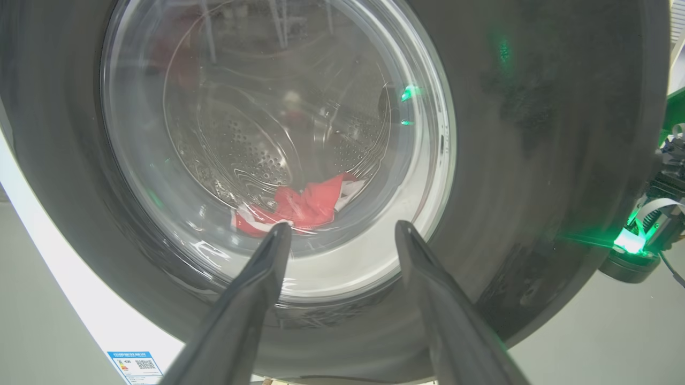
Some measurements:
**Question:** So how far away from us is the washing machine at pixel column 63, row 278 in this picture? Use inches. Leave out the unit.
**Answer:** 12.8

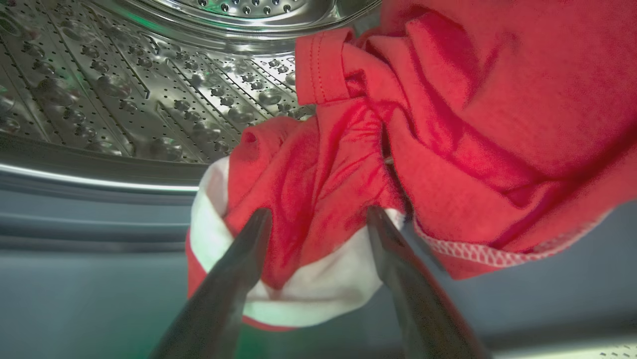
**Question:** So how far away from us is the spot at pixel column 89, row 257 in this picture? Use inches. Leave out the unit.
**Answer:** 4.0

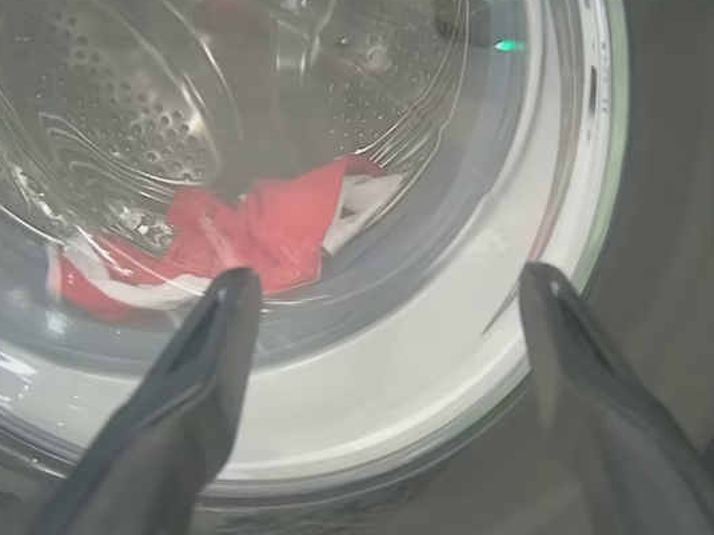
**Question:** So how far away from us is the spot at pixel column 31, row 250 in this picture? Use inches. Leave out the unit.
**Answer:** 13.8

